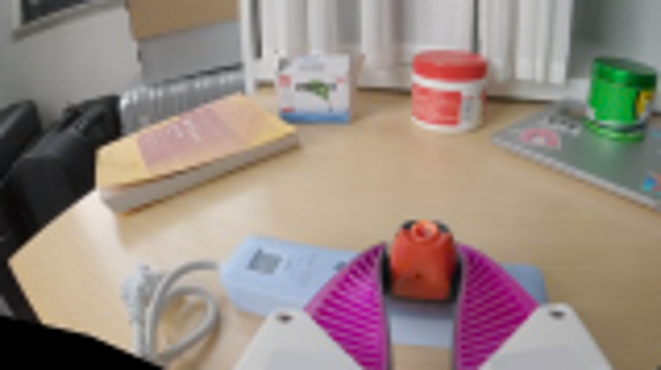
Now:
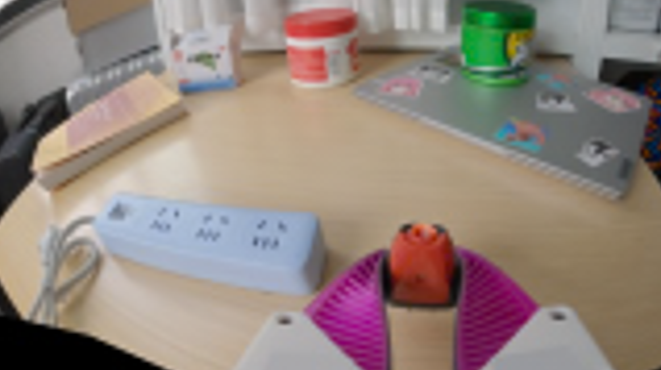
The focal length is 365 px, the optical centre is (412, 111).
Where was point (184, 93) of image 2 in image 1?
[290, 123]
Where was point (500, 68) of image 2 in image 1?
[628, 124]
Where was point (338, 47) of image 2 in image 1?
[473, 93]
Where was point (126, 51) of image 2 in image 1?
[197, 67]
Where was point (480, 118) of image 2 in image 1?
[622, 171]
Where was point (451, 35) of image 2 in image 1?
[567, 88]
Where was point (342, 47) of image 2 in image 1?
[476, 93]
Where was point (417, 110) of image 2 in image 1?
[565, 161]
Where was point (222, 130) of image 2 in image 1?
[351, 169]
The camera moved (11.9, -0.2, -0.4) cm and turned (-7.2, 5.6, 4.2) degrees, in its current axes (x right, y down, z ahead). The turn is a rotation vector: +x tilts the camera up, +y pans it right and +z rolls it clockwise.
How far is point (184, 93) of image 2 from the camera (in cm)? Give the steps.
Same point in image 1: (290, 123)
Lens distortion: too large to triangulate
Depth ~ 46.7 cm
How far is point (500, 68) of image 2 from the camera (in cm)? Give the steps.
Same point in image 1: (628, 124)
Lens distortion: too large to triangulate
Depth ~ 40.8 cm
